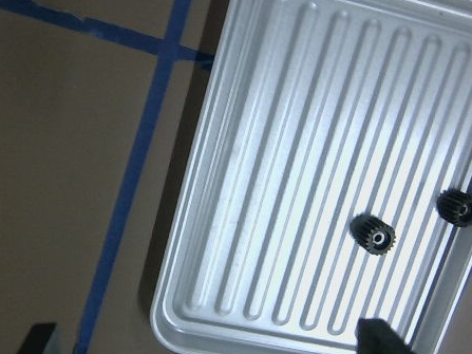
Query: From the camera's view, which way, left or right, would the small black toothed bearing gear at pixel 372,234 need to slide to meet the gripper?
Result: left
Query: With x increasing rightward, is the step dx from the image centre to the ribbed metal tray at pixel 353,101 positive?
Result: yes
